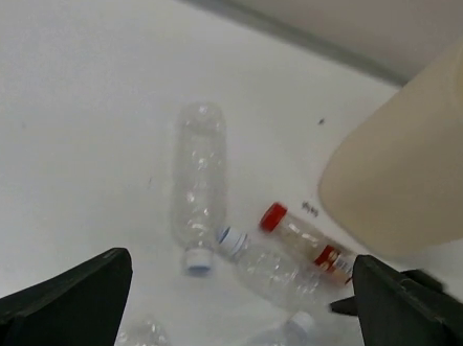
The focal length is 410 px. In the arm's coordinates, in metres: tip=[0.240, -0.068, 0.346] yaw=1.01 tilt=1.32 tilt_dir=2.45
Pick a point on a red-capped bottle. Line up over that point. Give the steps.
Red-capped bottle: at (304, 237)
Spot straight below the gripper: (103, 344)
Offset right in the picture: about 0.224 m
Offset up in the picture: about 0.143 m
Picture right, in the arm's axes = (cos(yaw), sin(yaw)) = (cos(1.01), sin(1.01)) = (0.532, 0.847)
Picture up, in the arm's axes = (-sin(yaw), cos(yaw)) = (-0.847, 0.532)
Move = offset right * picture right + offset up * picture up = 0.224 * (0.532, 0.847) + 0.143 * (-0.847, 0.532) = (-0.002, 0.266) m
Goal = tip + move = (0.240, -0.068) + (-0.002, 0.266) = (0.238, 0.198) m
Length of the move = sqrt((-0.002)^2 + 0.266^2) = 0.266 m
Lined up before moving (within 0.02 m)? 0.266 >= 0.02, so no
